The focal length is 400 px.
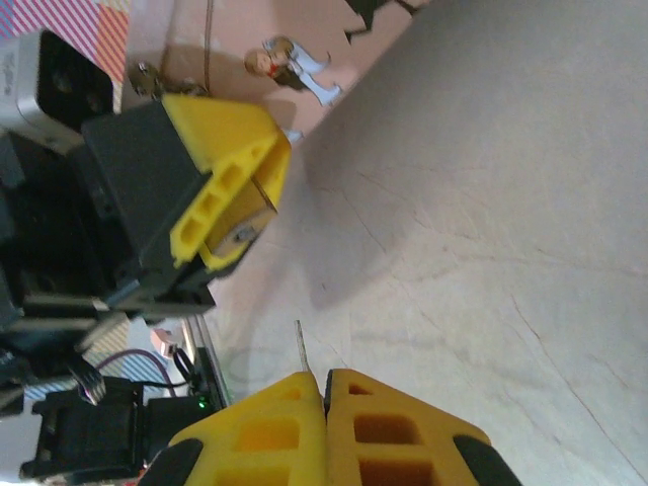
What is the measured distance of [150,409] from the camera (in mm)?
375

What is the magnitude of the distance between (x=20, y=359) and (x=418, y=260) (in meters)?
0.163

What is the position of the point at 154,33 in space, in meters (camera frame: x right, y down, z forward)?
(-0.064, -0.082, 0.153)

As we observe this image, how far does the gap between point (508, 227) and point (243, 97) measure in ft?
0.401

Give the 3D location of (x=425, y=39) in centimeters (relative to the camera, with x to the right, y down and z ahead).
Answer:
(4.9, -9.5, 18.3)

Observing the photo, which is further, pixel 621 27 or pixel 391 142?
pixel 391 142

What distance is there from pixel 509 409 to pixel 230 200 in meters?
0.120

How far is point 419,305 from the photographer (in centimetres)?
16.9

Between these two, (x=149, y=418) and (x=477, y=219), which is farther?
(x=149, y=418)

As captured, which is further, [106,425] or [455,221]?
[106,425]

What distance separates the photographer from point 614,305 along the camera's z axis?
0.343 feet

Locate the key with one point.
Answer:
(301, 349)

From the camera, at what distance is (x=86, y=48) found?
518mm

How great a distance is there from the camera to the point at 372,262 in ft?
0.663

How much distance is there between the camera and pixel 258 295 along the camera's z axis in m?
0.344

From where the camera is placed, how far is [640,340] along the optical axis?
9.9 cm

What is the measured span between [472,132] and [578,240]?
0.196ft

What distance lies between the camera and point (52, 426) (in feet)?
1.066
